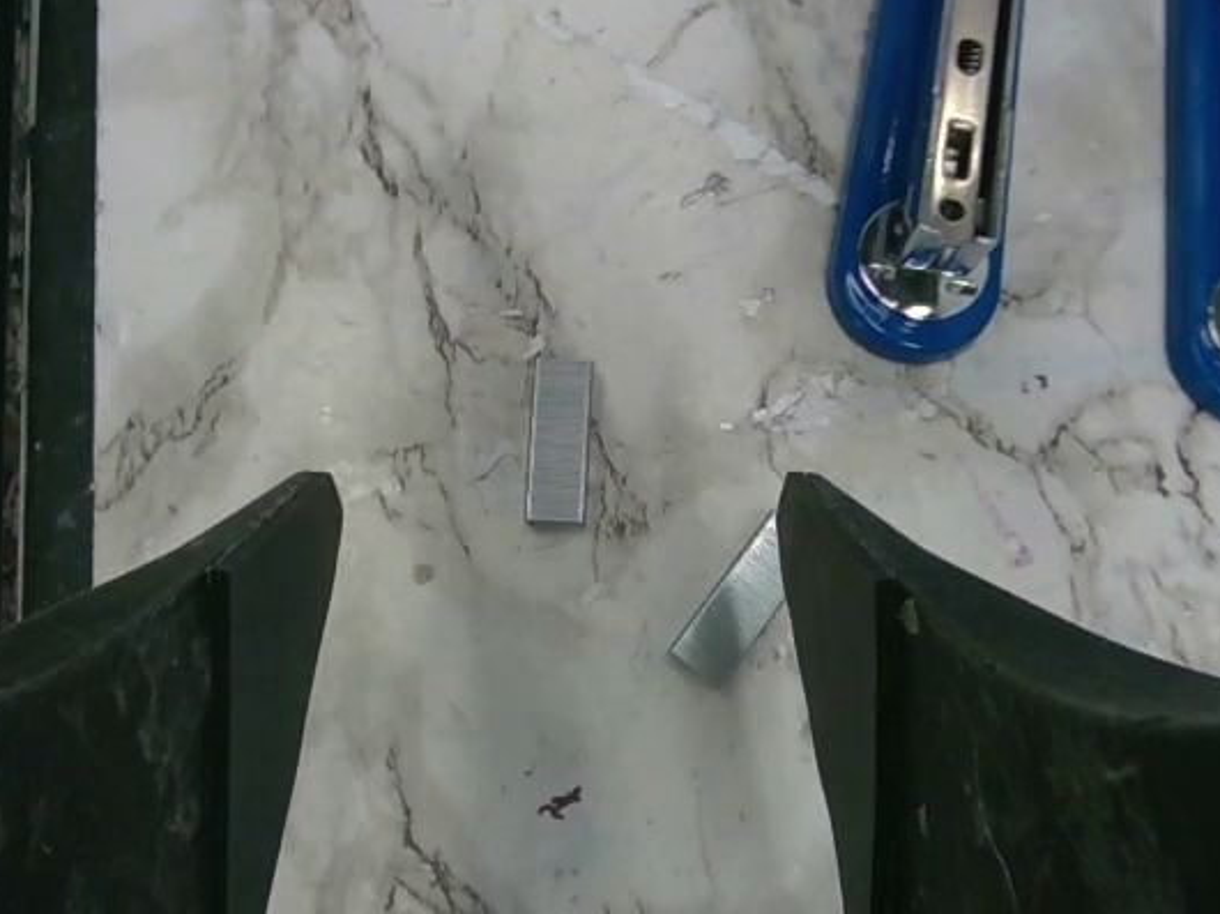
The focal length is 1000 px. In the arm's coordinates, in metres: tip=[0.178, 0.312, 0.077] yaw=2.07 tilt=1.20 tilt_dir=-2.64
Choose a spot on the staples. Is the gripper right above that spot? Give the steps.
Staples: at (555, 438)
Going straight down, the gripper lands at: (572, 555)
Error right in the image ≈ -0.004 m
Error up in the image ≈ 0.025 m
Image right, in the arm's axes = (cos(yaw), sin(yaw)) = (cos(2.07), sin(2.07)) = (-0.479, 0.878)
Image up, in the arm's axes = (-sin(yaw), cos(yaw)) = (-0.878, -0.479)
Move = error right * image right + error up * image up = -0.004 * (-0.479, 0.878) + 0.025 * (-0.878, -0.479) = (-0.020, -0.015) m
Goal = tip + move = (0.178, 0.312) + (-0.020, -0.015) = (0.158, 0.297) m
Length of the move = sqrt((-0.020)^2 + (-0.015)^2) = 0.025 m
Lined up (within 0.02 m)? 0.025 >= 0.02, so no
